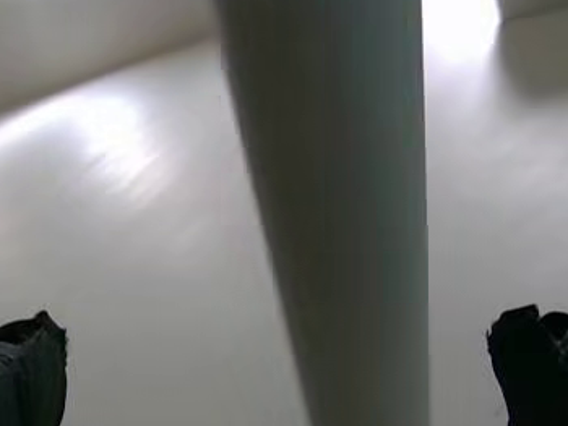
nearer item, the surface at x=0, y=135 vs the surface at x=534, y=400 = The surface at x=534, y=400
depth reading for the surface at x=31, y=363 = 83 millimeters
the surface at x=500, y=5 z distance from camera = 494 millimeters
